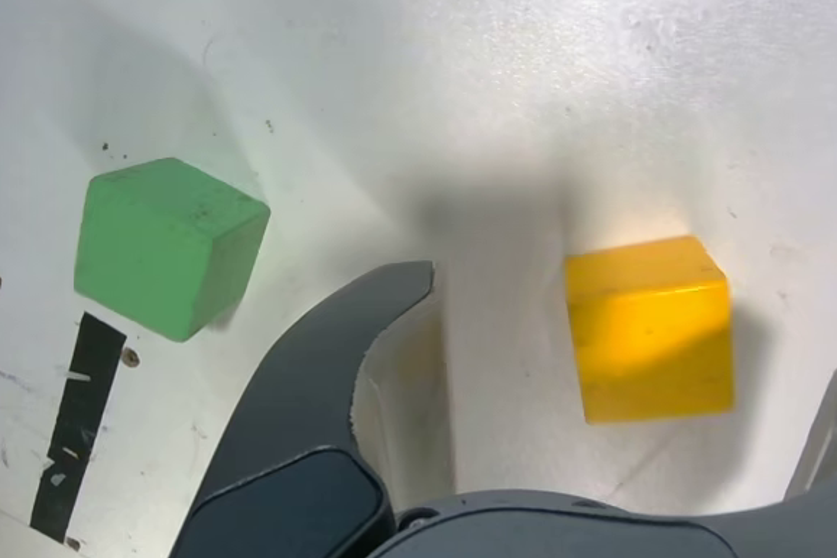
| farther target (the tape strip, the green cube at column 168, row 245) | tape strip |
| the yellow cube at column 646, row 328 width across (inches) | 1.6 |
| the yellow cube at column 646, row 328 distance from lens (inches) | 5.9 |
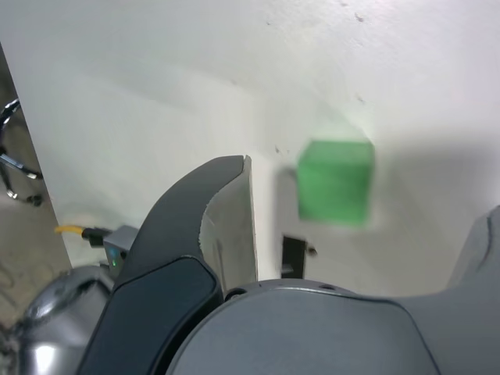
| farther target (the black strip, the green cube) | black strip |
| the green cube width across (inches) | 1.6 |
